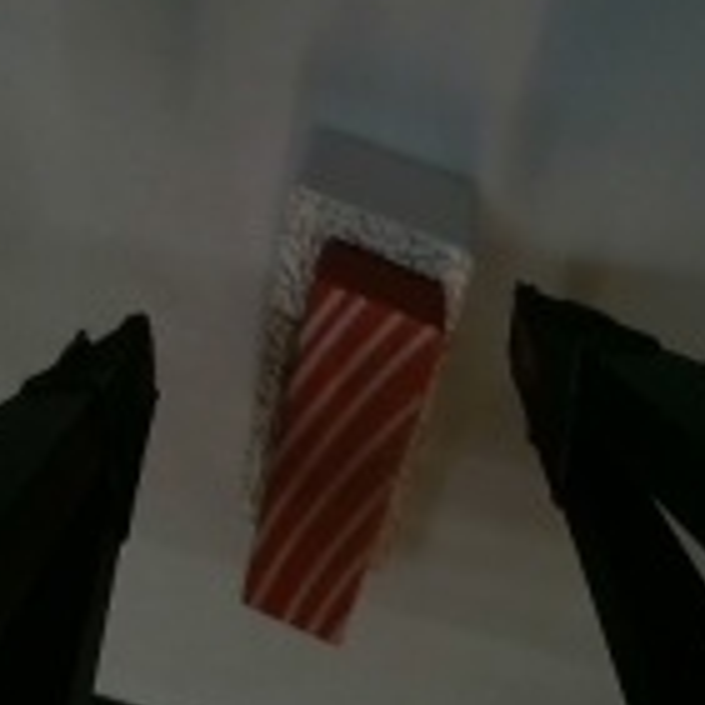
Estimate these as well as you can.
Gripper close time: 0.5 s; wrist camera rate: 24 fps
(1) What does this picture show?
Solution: A toy-like piece of sushi with a striped topping on a speckled base sits on a pale surface between two dark gripper fingers.
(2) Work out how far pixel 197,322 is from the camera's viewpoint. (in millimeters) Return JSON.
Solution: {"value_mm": 215}
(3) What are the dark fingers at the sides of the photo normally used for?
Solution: They are used for gripping and picking up objects.
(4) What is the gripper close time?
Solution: The gripper close time is 0.5 s.
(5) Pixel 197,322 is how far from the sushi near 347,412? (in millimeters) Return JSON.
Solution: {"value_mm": 61}
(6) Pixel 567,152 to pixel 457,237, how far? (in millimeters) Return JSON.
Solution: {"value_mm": 30}
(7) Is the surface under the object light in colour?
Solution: Yes, it is pale.
